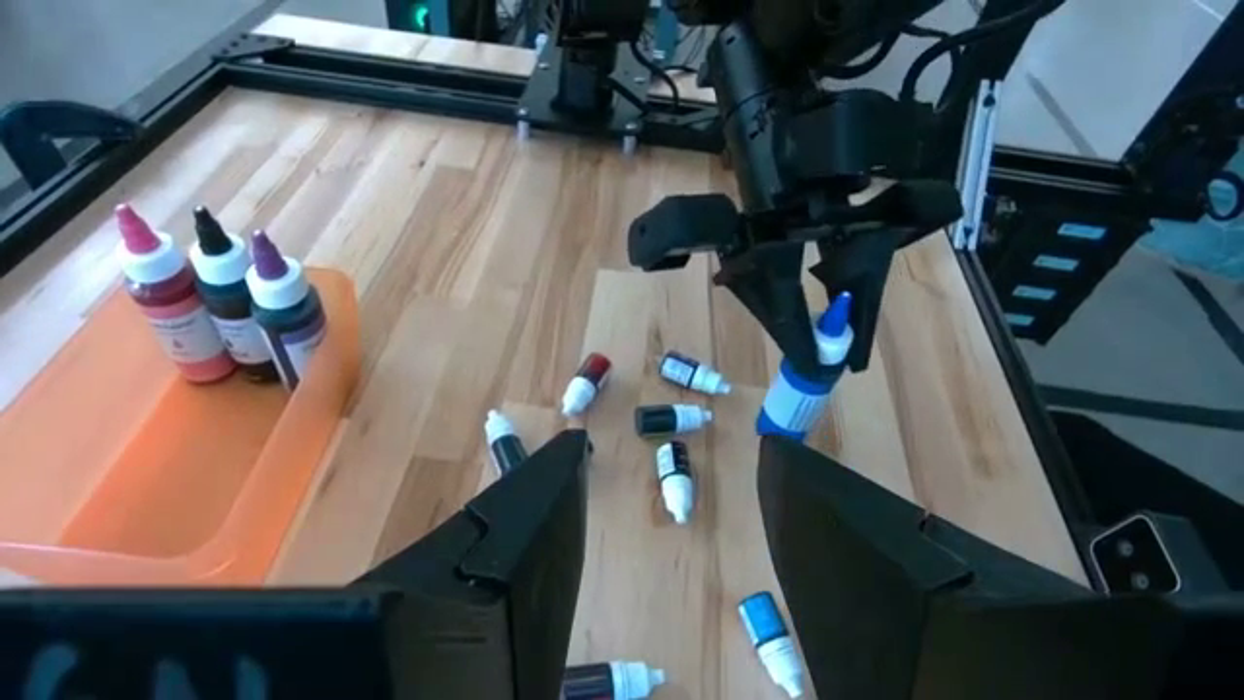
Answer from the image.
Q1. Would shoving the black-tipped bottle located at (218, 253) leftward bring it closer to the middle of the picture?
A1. No

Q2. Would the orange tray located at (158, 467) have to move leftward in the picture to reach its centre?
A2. No

